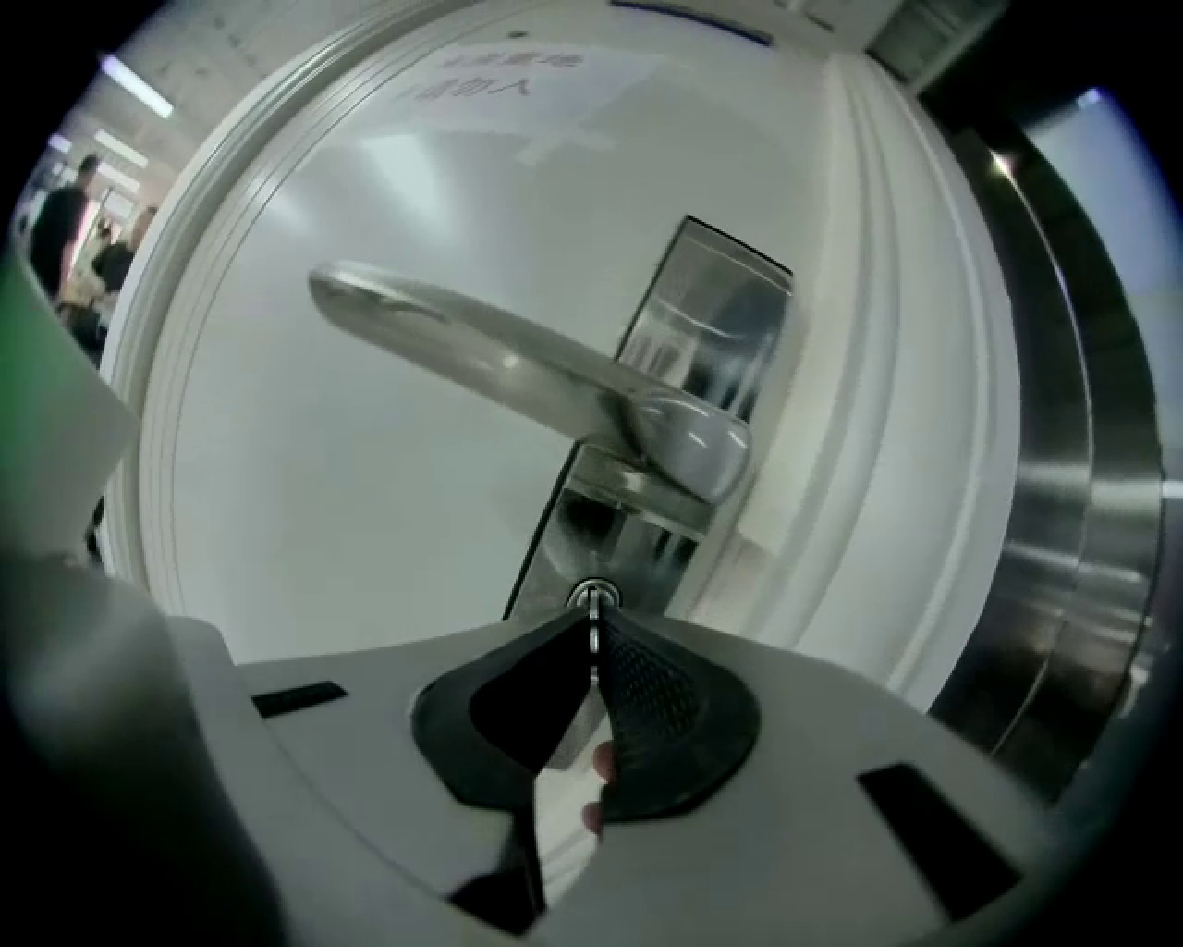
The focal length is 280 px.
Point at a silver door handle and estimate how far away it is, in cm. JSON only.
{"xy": [531, 370], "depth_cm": 5.7}
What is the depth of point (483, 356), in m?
0.057
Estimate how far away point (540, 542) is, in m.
0.121
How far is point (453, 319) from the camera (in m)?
0.054
